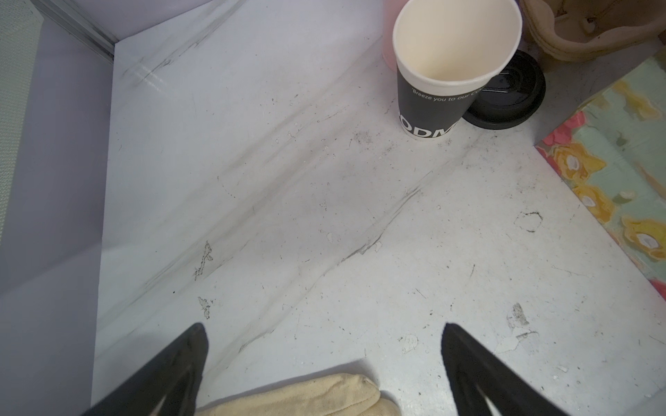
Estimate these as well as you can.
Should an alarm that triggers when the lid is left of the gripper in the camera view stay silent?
yes

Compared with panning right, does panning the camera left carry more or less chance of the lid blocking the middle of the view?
less

